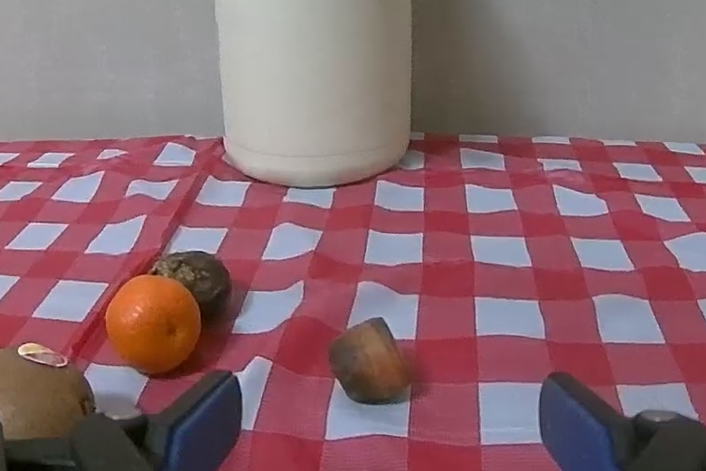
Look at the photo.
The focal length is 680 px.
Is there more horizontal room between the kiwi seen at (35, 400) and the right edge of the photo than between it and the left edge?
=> Yes.
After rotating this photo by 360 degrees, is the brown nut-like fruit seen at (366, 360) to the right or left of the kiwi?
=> Right.
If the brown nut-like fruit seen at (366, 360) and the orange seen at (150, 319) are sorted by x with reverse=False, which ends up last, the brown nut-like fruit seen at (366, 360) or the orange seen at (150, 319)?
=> The brown nut-like fruit.
